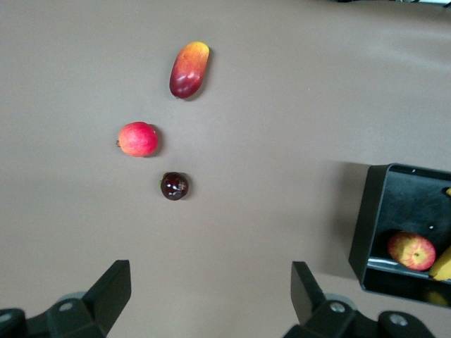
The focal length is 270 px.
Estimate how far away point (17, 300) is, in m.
0.692
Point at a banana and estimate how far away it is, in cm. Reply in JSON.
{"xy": [440, 269], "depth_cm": 53.7}
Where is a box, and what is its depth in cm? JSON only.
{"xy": [404, 197], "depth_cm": 57.1}
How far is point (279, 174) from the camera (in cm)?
59.6
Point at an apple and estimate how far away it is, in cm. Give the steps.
Location: (412, 250)
Opposite edges: (404, 265), (419, 235)
Span in the image = √((419 - 404)² + (265 - 235)²) = 34 px
Real span ≈ 6.4 cm
Distance from the camera = focal length × real span / span in the image = 270 × 6.4 / 34 = 50.8 cm
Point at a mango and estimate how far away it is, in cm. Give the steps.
Location: (190, 65)
Opposite edges: (181, 97), (196, 41)
Span in the image = √((196 - 181)² + (97 - 41)²) = 58 px
Real span ≈ 11.5 cm
Distance from the camera = focal length × real span / span in the image = 270 × 11.5 / 58 = 53.5 cm
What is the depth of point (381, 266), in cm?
59.1
